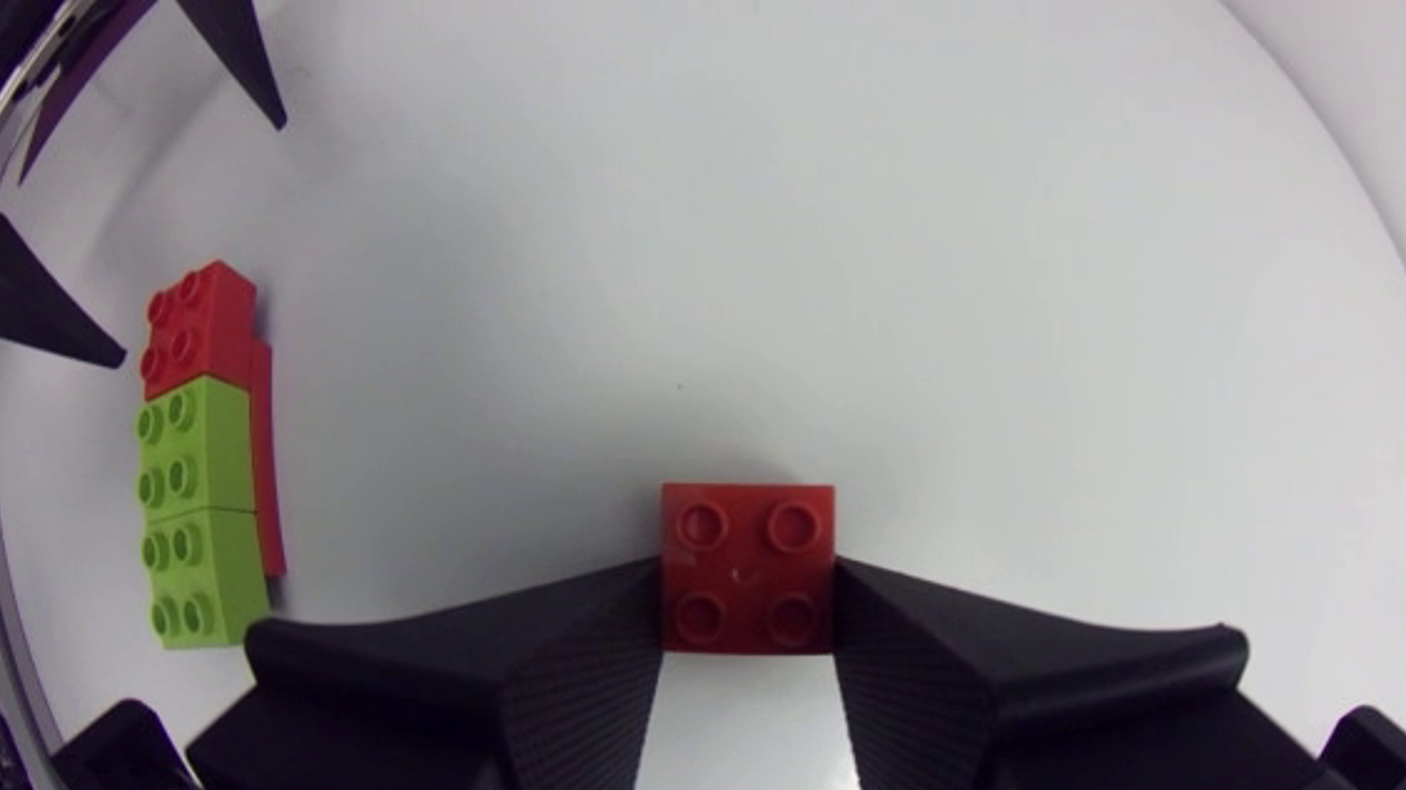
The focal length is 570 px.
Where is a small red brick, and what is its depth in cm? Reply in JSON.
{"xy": [746, 539], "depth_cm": 10.2}
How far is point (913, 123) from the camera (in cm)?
14.9
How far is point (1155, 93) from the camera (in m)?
0.177
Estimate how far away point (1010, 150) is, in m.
0.152
